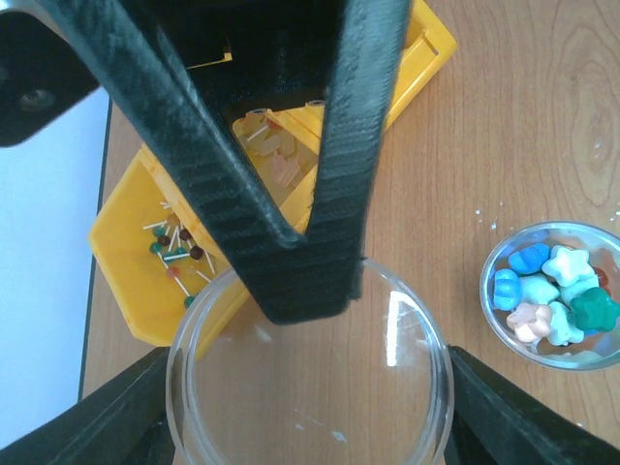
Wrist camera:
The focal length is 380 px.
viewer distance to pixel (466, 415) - 7.7 cm
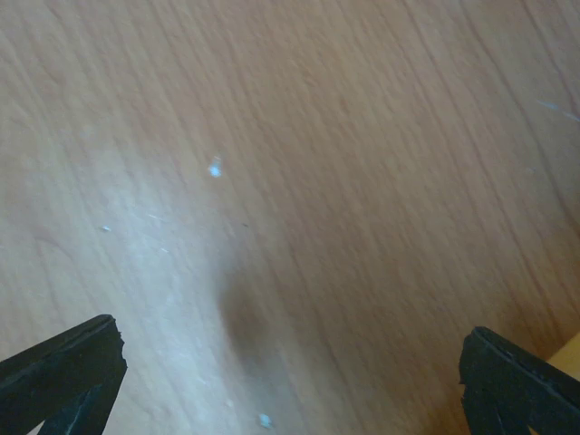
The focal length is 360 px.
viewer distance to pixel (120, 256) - 13.9 cm
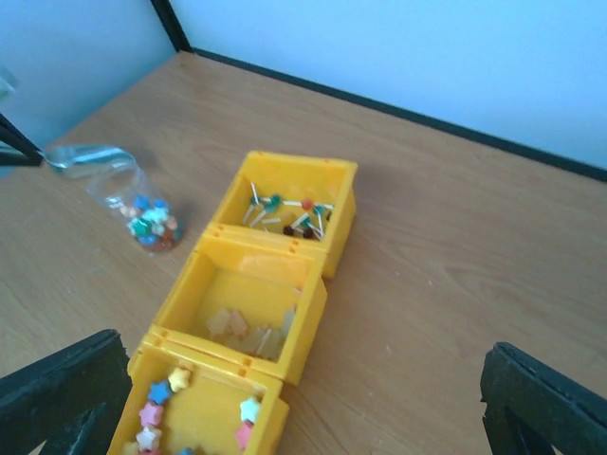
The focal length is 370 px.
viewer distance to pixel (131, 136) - 68.5 cm
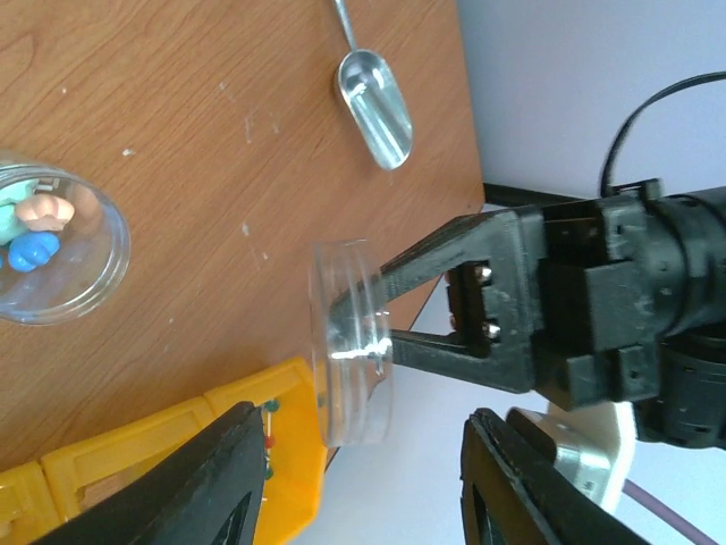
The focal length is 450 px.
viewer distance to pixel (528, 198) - 82.4 cm
